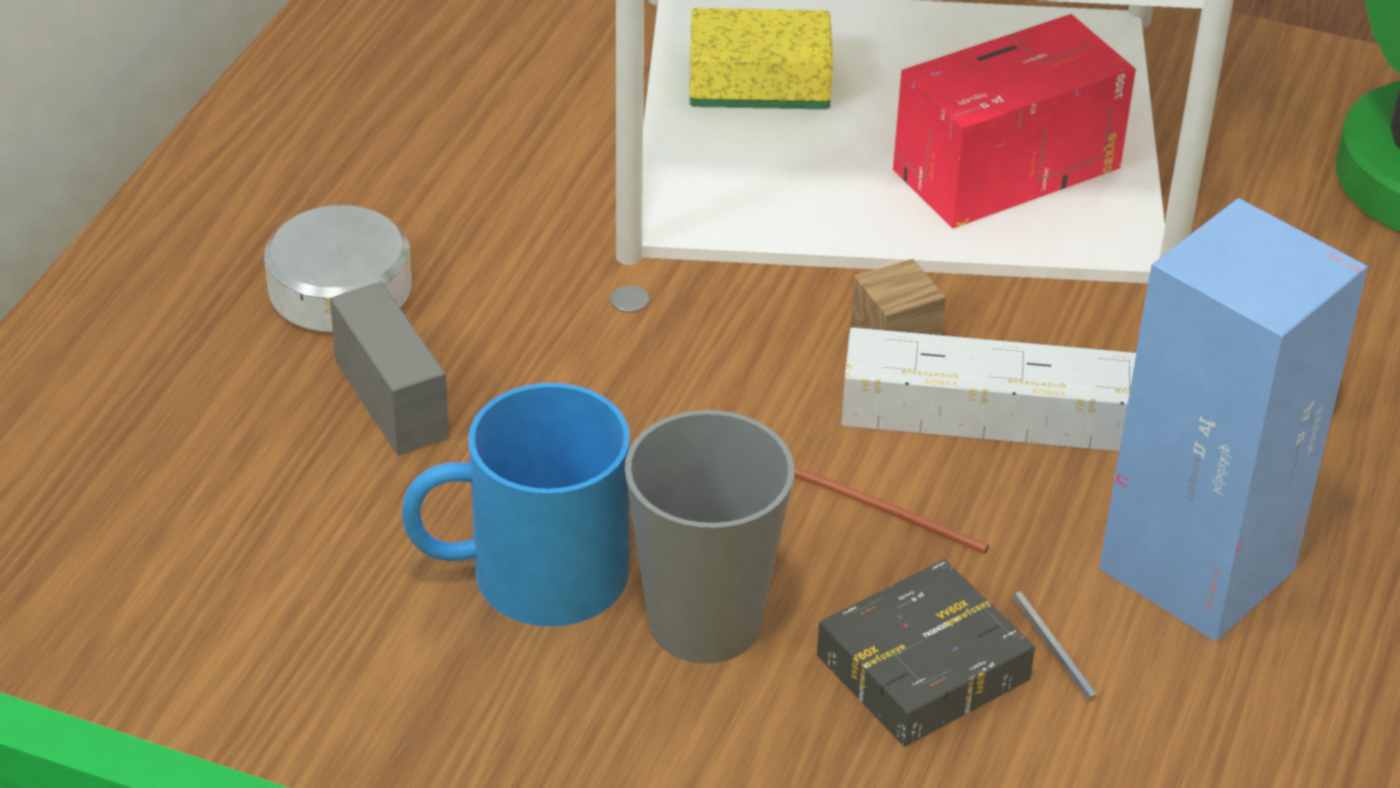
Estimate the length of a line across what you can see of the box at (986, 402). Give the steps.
Physical span: about 5.6 cm
Endpoints: (983, 438), (992, 340)
Span in pixels = sqrt((992 - 983)^2 + (438 - 340)^2) = 98 px
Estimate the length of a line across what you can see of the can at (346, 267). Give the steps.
Physical span: about 8.3 cm
Endpoints: (266, 276), (409, 260)
Span in pixels = sqrt((409 - 266)^2 + (276 - 260)^2) = 144 px
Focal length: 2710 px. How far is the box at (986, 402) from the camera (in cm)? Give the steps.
Depth = focal length * physical span / span in pixels = 2710 * 5.6 / 98 = 154.9 cm
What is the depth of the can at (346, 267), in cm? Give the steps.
Depth = focal length * physical span / span in pixels = 2710 * 8.3 / 144 = 156.2 cm
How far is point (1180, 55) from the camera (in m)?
1.82
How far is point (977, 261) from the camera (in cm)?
163.6
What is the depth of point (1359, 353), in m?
1.59
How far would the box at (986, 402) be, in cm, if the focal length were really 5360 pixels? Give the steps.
Depth = focal length * physical span / span in pixels = 5360 * 5.6 / 98 = 306.3 cm
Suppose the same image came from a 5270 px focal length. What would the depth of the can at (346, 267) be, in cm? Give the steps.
Depth = focal length * physical span / span in pixels = 5270 * 8.3 / 144 = 303.8 cm
